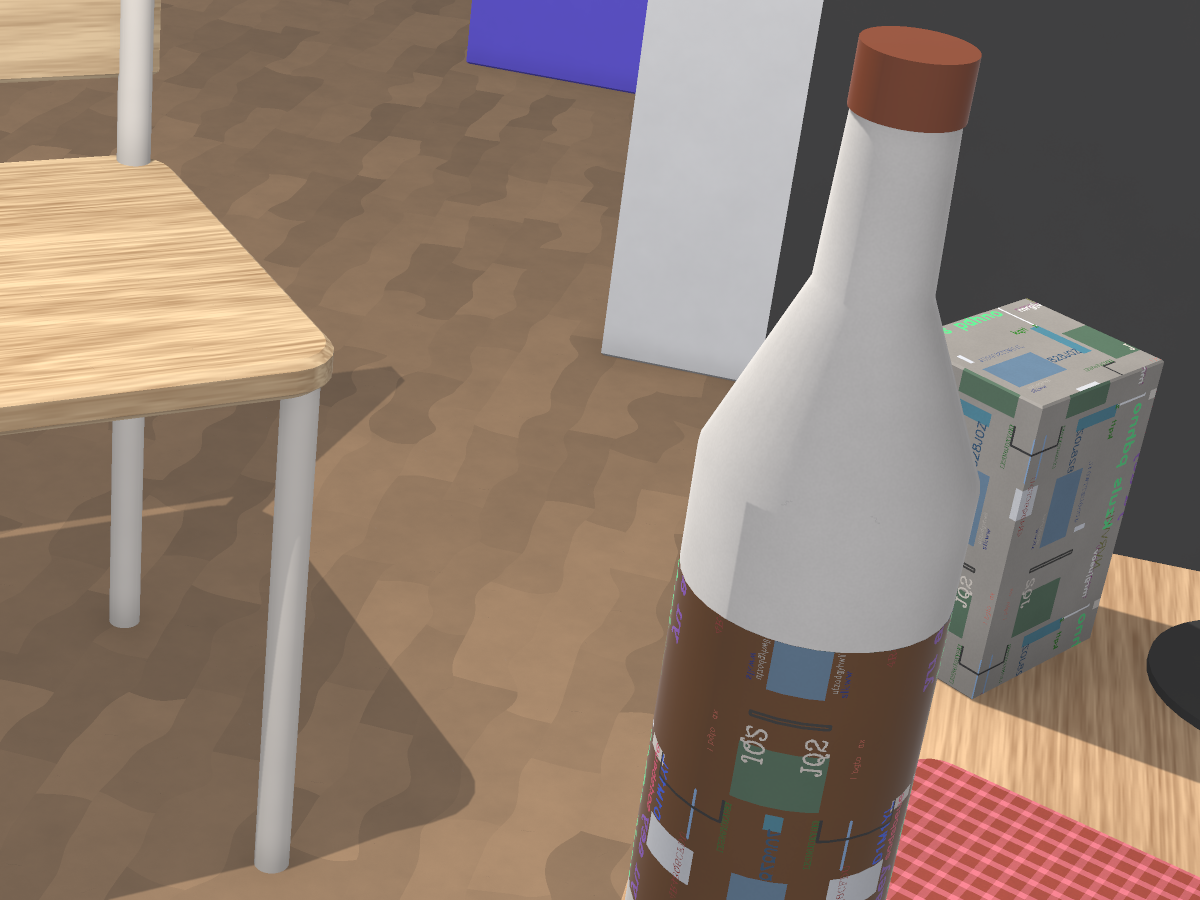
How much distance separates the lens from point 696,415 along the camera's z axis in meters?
2.537

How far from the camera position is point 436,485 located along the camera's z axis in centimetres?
230.8

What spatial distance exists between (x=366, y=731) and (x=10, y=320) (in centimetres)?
56.5

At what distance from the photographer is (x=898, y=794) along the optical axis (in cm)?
59.0

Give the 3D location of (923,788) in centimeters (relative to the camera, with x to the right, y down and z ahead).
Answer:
(11.6, 12.1, 76.0)

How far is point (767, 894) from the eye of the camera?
0.588m

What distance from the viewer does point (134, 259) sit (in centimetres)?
161.2

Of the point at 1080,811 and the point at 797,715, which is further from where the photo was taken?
the point at 1080,811

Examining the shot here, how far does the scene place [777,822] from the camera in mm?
576

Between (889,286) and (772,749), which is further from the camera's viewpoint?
(772,749)

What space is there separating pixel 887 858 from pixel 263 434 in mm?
1825

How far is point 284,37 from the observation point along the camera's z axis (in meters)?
3.642

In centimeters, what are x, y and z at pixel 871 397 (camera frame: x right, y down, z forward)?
(6.8, -1.3, 53.2)

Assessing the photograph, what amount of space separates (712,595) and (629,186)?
6.624 feet

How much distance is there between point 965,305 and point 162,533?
4.429 ft

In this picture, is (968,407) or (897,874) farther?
(968,407)

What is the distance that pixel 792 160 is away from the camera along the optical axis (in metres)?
2.492

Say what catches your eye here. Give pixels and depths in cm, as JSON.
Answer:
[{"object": "box", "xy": [1040, 483], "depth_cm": 78.0}]
